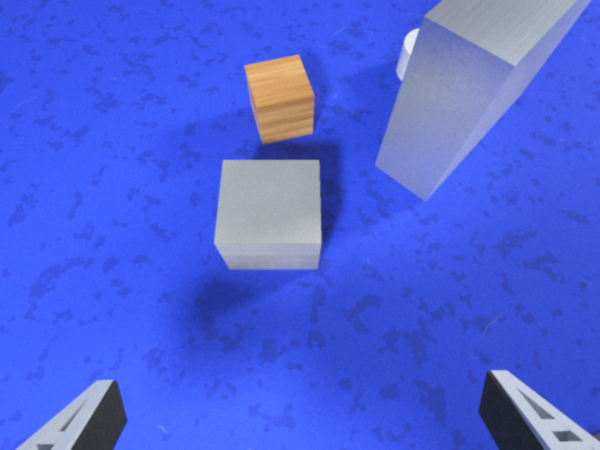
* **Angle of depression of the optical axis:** 65°
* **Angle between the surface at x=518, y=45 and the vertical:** 90°
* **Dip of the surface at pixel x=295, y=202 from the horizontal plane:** 0°
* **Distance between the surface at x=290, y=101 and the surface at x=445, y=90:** 79 millimetres
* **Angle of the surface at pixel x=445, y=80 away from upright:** 0°
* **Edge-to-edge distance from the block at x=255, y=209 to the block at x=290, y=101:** 36 millimetres
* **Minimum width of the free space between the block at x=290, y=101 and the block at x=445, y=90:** 42 millimetres
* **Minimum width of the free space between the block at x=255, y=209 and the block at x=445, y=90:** 40 millimetres
